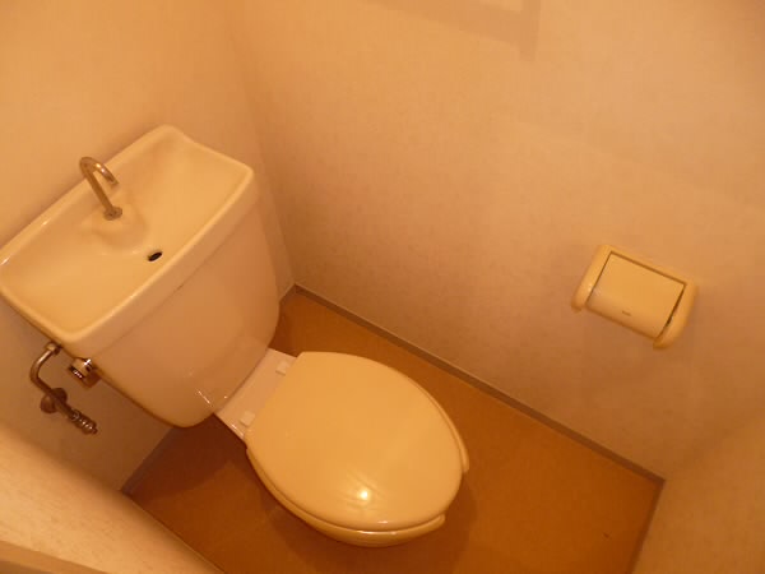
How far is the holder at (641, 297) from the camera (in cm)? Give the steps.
Opposite edges: (584, 273), (687, 321)
True size ≈ 19.9 cm
Size in the image = √((687 - 584)² + (321 - 273)²) = 114 px
Focal length ≈ 530 px
Distance from the camera = focal length × true size / size in the image = 530 × 19.9 / 114 = 92.5 cm
